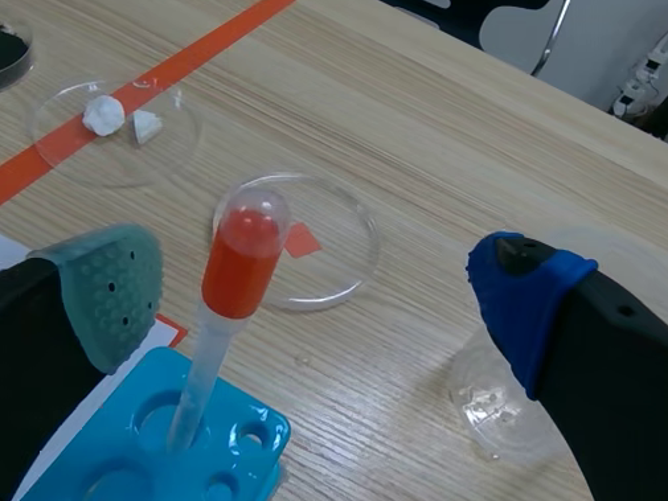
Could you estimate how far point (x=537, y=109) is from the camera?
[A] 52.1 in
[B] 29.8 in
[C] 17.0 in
C
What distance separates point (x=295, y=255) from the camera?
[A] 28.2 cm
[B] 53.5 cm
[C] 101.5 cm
A
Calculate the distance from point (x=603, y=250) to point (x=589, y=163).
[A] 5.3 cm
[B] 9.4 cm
B
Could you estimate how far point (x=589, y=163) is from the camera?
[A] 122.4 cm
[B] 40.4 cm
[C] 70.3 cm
B
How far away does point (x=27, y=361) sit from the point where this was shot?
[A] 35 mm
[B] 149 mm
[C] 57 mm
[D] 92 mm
D
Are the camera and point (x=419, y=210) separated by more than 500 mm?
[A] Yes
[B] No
B
